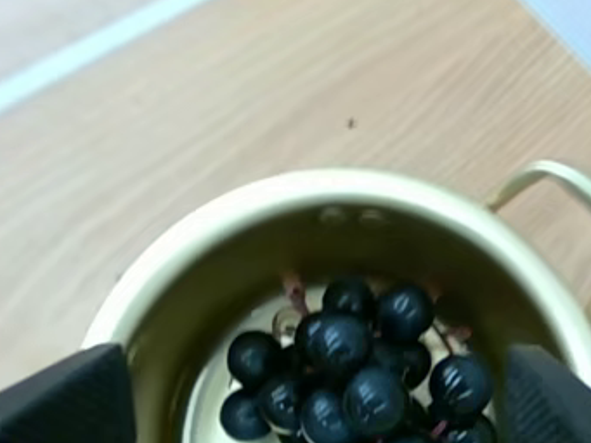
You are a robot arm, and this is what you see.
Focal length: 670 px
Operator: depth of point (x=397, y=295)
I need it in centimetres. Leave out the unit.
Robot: 24.0
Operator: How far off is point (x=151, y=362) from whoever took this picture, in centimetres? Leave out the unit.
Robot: 23.2
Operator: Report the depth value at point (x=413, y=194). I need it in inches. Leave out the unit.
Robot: 8.7
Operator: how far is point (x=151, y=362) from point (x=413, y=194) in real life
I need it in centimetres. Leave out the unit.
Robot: 10.3
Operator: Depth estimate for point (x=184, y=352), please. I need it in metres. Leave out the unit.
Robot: 0.248
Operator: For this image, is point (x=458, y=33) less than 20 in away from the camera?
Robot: yes
